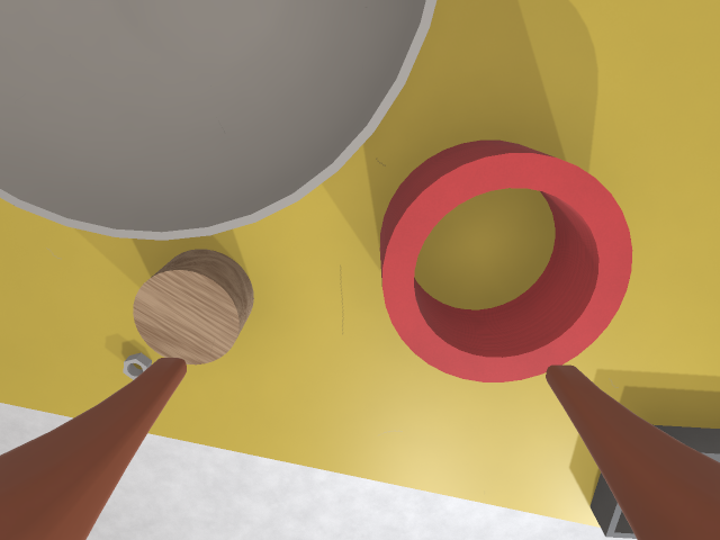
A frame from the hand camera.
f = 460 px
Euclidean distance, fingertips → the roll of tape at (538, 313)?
about 158mm

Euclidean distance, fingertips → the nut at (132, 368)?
about 222mm

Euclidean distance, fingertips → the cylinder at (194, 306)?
about 151mm

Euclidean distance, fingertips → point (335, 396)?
about 190mm

